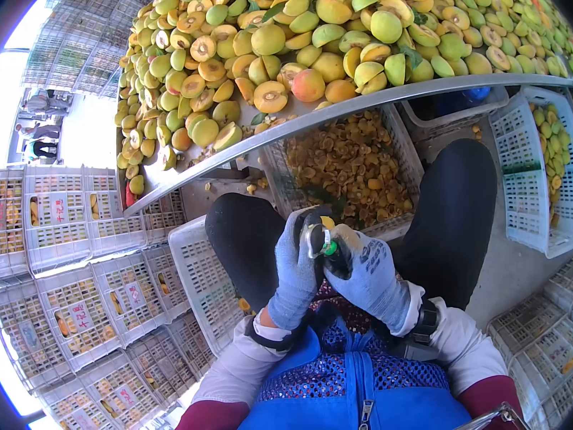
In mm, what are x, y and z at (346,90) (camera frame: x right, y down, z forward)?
(101, -214, 322)

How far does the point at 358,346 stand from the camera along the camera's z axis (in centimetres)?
24.0

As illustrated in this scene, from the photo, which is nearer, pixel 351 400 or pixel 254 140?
pixel 351 400

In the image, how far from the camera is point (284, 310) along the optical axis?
27.1 centimetres

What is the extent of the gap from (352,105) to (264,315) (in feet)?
1.125

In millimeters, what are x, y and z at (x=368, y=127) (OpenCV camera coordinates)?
(237, -255, 575)

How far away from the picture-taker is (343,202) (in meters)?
0.668

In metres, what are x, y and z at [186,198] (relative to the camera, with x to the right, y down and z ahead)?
(-0.507, -0.084, 1.028)

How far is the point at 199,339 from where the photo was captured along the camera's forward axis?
3.170 ft

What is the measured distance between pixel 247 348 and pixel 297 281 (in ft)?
0.456

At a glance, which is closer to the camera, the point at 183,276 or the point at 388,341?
the point at 388,341

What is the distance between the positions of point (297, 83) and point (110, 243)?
0.811 metres

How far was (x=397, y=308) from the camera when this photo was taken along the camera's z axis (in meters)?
0.230

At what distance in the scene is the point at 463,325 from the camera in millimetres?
211

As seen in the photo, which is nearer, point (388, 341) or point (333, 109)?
point (388, 341)

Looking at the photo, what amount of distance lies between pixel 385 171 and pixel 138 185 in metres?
0.744

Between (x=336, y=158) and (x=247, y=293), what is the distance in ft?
1.510

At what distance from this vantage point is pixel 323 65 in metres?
0.322

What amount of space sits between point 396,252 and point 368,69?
333mm

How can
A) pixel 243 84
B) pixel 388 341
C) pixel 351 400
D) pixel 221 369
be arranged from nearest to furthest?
1. pixel 351 400
2. pixel 388 341
3. pixel 221 369
4. pixel 243 84

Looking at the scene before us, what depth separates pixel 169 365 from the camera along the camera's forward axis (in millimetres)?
731

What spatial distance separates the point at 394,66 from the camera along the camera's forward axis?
0.845ft

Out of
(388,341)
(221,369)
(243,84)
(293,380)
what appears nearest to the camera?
(293,380)
